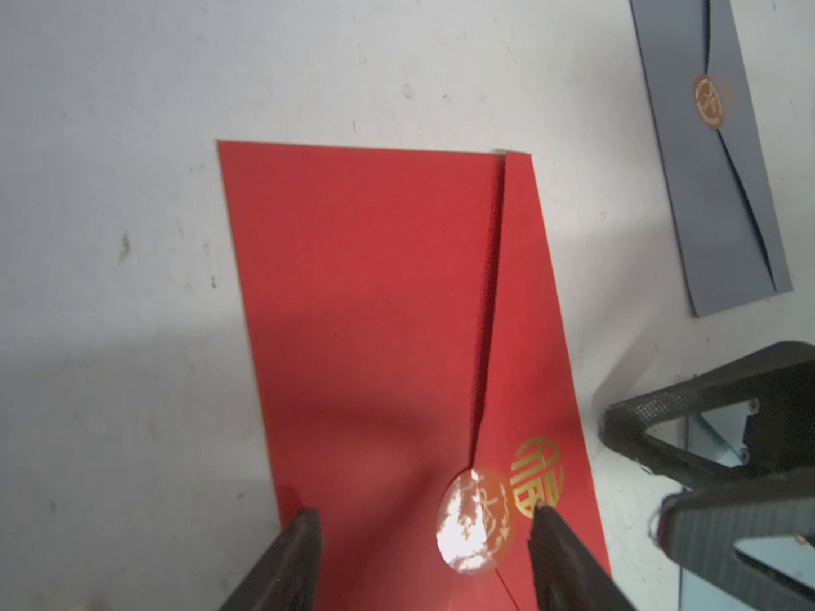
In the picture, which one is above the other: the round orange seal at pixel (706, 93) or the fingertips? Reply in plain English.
In the picture, the round orange seal at pixel (706, 93) is above the fingertips.
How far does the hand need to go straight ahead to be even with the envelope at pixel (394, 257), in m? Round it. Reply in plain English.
To be level with the envelope at pixel (394, 257), the gripper must still advance 0.05 m.
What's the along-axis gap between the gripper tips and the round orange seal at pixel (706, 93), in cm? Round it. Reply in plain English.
The fingertips would come level with the round orange seal at pixel (706, 93) after a forward move of 19 cm.
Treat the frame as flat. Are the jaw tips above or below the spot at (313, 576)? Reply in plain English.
The jaw tips appear above the spot at (313, 576) in the frame.
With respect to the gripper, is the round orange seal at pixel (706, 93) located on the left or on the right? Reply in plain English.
To line up with the round orange seal at pixel (706, 93), the gripper must shift right.
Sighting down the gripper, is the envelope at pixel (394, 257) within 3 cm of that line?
no
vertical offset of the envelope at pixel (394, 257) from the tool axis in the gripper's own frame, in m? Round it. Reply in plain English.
For the arm to point straight at the envelope at pixel (394, 257), its up/down shift in gripper coordinates is 0.04 m up.
